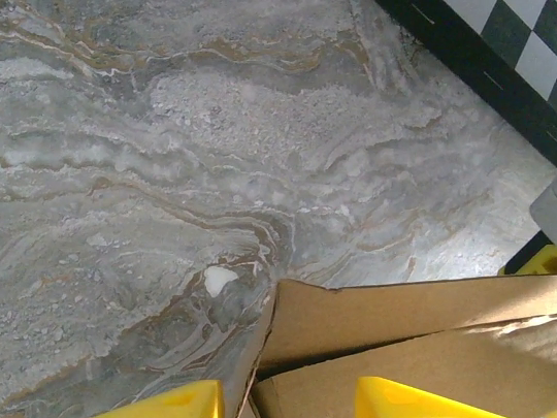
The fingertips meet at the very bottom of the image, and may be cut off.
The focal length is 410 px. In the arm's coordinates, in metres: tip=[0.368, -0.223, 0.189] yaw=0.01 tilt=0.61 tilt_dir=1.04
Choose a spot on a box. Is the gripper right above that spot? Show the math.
Box: pixel (452, 340)
Where the gripper would land: (196, 322)
Gap right in the picture ≈ 0.077 m
Gap up in the picture ≈ 0.005 m (measured parallel to the ground, though from here the point appears below the landing spot)
Picture right, in the arm's axes = (cos(yaw), sin(yaw)) = (cos(0.01), sin(0.01)) = (1.000, 0.010)
Picture up, in the arm's axes = (-sin(yaw), cos(yaw)) = (-0.010, 1.000)
Move = gap right * picture right + gap up * picture up = 0.077 * (1.000, 0.010) + 0.005 * (-0.010, 1.000) = (0.077, 0.006) m
Target = tip + move = (0.368, -0.223) + (0.077, 0.006) = (0.445, -0.217) m
Length of the move = sqrt(0.077^2 + 0.006^2) = 0.077 m
Lined up (within 0.02 m)? 0.077 >= 0.02, so no
